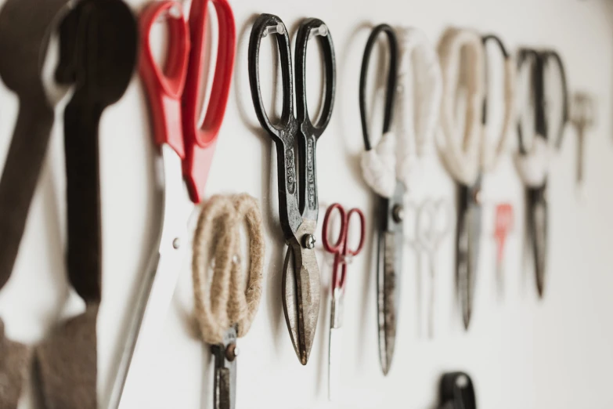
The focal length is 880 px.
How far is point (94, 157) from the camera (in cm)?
52.3
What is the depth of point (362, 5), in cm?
67.5
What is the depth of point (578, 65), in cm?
90.0
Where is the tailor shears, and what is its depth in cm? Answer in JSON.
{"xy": [385, 205], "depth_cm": 68.3}
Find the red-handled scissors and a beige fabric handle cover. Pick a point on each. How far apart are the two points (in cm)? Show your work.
Red-handled scissors: pixel (339, 283), depth: about 65.4 cm
Beige fabric handle cover: pixel (226, 266), depth: about 57.5 cm
Gap in the image plane: about 7.9 cm
Depth gap = 65.4 - 57.5 = 7.9 cm
Distance = sqrt(gap in the image plane^2 + depth gap^2) = sqrt(7.9^2 + 7.9^2) = 11.2 cm
